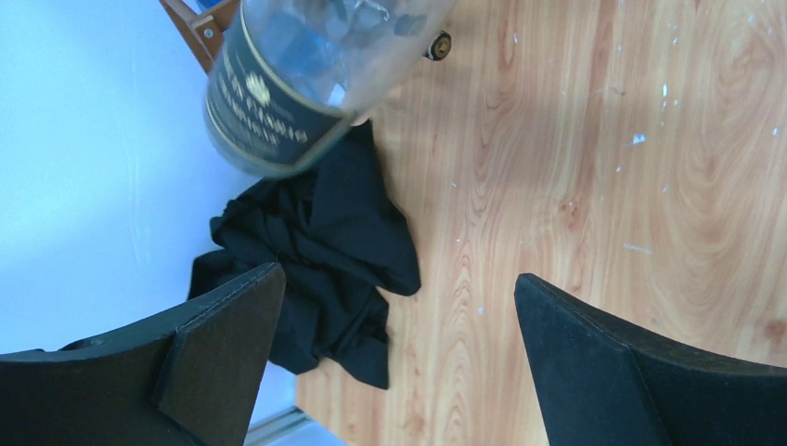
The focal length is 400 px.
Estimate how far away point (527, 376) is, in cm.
42.1
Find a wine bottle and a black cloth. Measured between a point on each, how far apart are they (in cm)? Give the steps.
Wine bottle: at (316, 56), depth ≈ 18.3 cm
Black cloth: at (316, 222), depth ≈ 51.3 cm
Difference in the image plane ≈ 10.0 cm
Depth difference = 51.3 - 18.3 = 33.0 cm
Total distance = √(difference in the image plane² + depth difference²) = √(10.0² + 33.0²) = 34.5 cm
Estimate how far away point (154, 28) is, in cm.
48.9
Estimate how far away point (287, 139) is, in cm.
22.1
